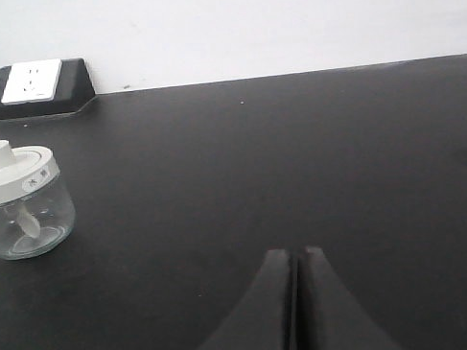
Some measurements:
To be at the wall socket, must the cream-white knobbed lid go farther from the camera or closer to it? farther
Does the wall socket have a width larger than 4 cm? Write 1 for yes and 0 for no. 1
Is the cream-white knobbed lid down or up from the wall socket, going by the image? down
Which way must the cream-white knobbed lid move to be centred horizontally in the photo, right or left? right
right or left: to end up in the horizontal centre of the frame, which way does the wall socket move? right
